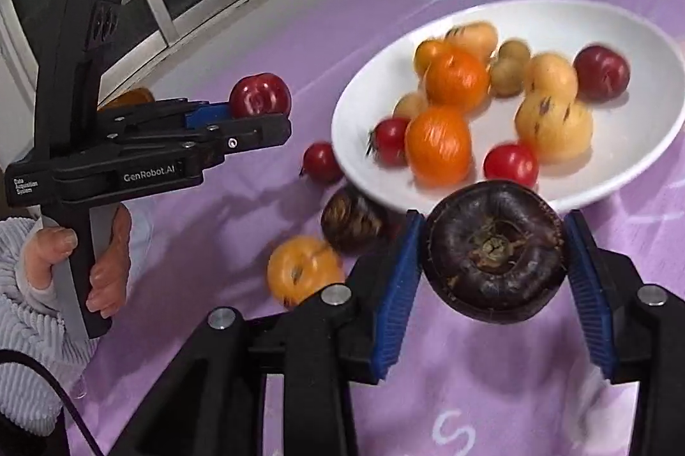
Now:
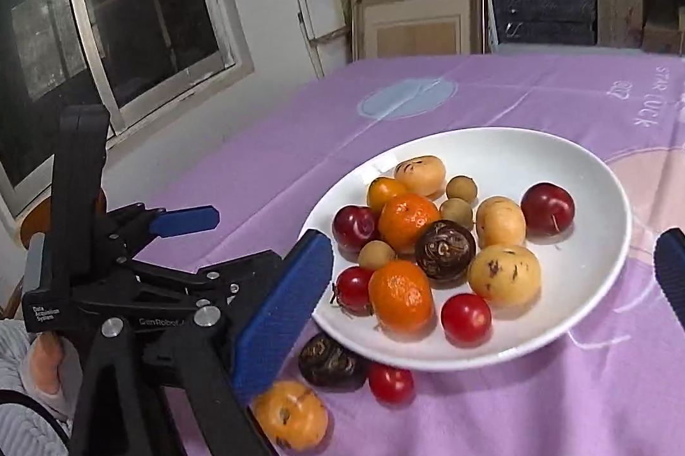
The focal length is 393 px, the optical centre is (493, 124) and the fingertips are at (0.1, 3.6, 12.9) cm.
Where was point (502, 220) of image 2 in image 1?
[552, 71]
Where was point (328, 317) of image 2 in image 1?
[357, 166]
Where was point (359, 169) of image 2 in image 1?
[408, 36]
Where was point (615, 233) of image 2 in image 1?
[673, 101]
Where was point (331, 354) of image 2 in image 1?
[354, 217]
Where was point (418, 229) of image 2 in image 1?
[463, 86]
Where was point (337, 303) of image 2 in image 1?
[372, 157]
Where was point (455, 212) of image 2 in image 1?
[505, 69]
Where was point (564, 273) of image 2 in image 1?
[616, 137]
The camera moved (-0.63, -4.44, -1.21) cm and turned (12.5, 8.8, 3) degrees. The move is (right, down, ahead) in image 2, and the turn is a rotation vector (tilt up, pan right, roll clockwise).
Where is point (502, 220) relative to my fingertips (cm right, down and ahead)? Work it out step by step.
Same point in image 1: (552, 71)
Lens distortion: small
Without the rotation = (552, 71) rotated by (-12.5, -8.8, -3) degrees = (490, 156)
Shift in y = 156 − 220 = -64 px
Pixels from centre = 156 − 124 = 32 px
Depth = (focal length × move down − pixels from centre × move ahead) ÷ shift = (393 × (-4.44) − 32 × (-1.21)) ÷ (-64) = (-1744.92 − (-38.72)) ÷ (-64) = -1706.2 ÷ (-64) = 26.7 cm
Right of the camera ≈ 0.6 cm
Down from the camera ≈ 6.7 cm
From the fingertips = (right, down, depth) − fingertips = (0.6, 6.7, 26.7) − (0.1, 3.6, 12.9) = (0.5, 3.1, 13.8) cm
Between the fingers? no
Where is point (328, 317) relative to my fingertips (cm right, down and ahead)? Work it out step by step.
Same point in image 1: (357, 166)
Lens distortion: too large to triangulate
Depth by eye ≈ 21.6 cm
Right of the camera ≈ -10.7 cm
Down from the camera ≈ 12.6 cm
From the fingertips = (right, down, depth) − fingertips = (-10.7, 12.6, 21.6) − (0.1, 3.6, 12.9) = (-10.8, 9.0, 8.7) cm
Between the fingers? no
